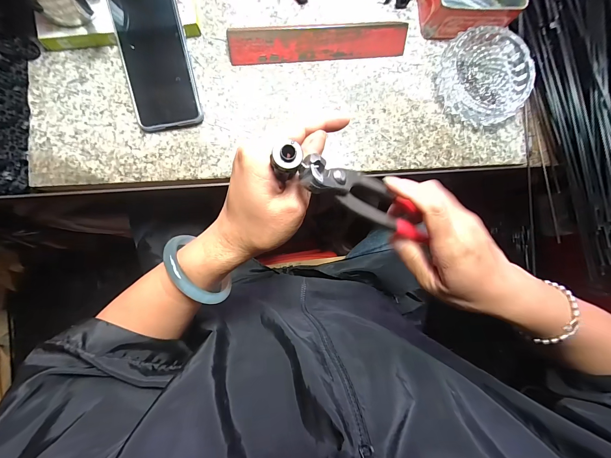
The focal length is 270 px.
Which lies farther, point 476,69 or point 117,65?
point 476,69

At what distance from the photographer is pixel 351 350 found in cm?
27.4

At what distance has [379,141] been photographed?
359mm

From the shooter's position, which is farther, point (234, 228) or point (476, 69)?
point (476, 69)

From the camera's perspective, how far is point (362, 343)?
0.947 feet

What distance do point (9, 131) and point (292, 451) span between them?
0.462m

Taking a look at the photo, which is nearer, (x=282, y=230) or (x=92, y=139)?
(x=282, y=230)

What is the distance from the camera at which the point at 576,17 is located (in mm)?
358

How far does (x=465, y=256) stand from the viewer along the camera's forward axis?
20.8 centimetres

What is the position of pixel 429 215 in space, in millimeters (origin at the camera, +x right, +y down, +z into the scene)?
(93, -10, 203)

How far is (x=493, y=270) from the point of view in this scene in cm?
21.7

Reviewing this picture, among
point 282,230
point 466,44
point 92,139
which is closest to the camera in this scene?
point 282,230

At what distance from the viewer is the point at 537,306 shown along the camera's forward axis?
0.231m

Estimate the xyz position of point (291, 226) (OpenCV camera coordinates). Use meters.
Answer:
(-0.010, -0.002, 0.191)

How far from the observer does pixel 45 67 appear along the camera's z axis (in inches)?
12.80

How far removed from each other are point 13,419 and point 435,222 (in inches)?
13.35

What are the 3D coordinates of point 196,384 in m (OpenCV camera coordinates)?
(-0.081, 0.115, 0.201)

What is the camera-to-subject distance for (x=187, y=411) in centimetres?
18.1

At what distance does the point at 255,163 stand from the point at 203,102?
0.226 m

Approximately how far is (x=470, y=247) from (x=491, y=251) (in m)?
0.025

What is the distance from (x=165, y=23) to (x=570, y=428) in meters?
0.547

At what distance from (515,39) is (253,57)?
0.348 m

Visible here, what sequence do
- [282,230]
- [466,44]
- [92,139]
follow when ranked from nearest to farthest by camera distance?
1. [282,230]
2. [92,139]
3. [466,44]
